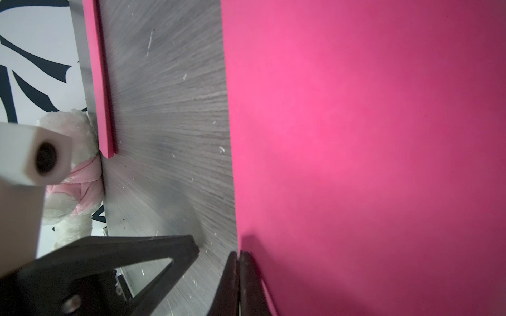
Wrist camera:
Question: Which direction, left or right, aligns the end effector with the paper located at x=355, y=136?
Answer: Right.

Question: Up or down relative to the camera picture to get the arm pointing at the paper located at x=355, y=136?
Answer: Up.

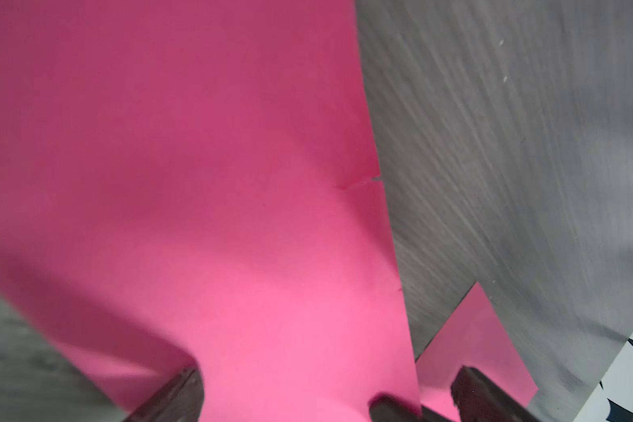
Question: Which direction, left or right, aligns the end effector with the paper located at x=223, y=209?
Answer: Left.

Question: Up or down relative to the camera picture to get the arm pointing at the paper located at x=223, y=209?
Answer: Up.

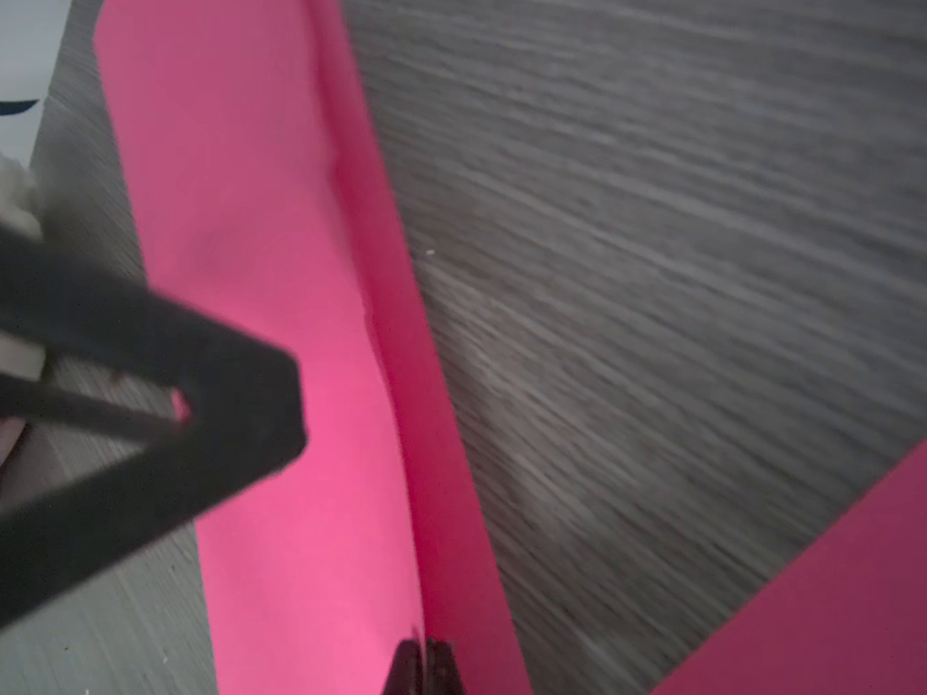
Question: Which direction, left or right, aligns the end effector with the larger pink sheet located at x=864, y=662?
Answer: Right.

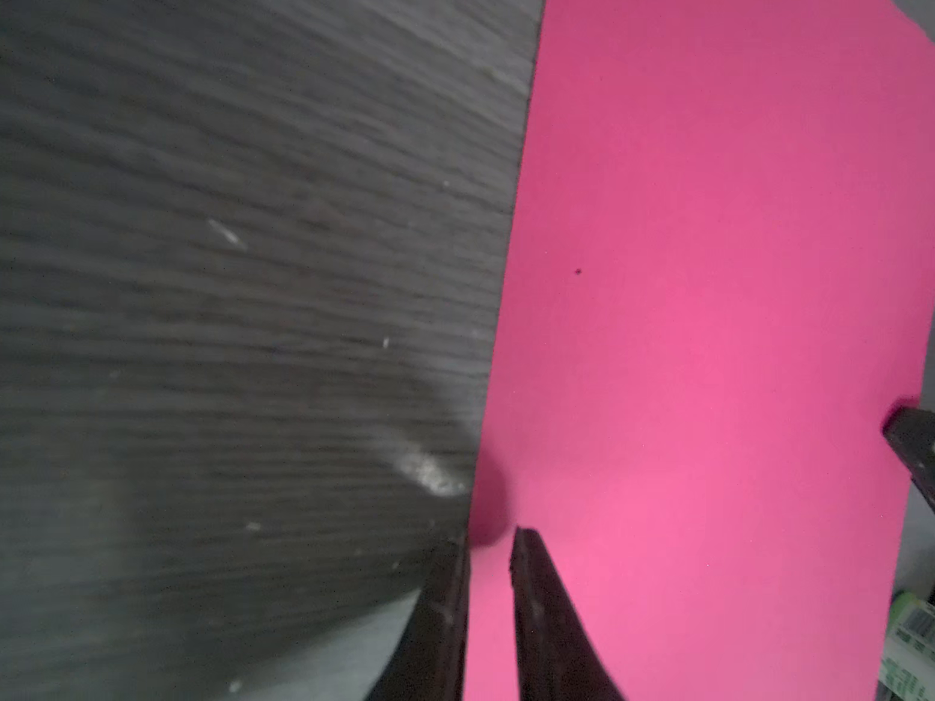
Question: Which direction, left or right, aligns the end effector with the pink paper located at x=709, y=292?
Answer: Right.

